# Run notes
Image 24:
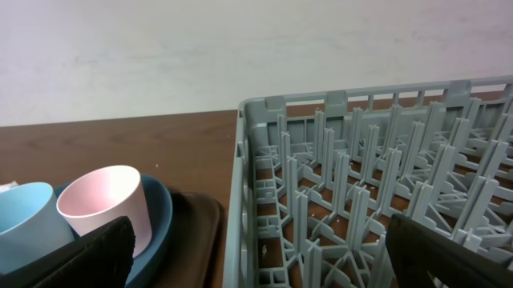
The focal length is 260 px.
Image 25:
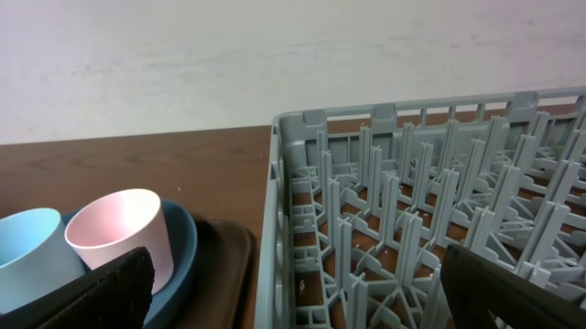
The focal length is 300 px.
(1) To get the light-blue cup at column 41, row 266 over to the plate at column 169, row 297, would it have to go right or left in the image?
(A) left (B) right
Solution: (B)
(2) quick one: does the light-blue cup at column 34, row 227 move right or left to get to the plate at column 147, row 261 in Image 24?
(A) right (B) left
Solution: (A)
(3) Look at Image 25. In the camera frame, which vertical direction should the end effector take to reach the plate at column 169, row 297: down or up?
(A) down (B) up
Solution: (A)
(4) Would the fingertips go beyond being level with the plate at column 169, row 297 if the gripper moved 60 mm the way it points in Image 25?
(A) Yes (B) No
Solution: (B)
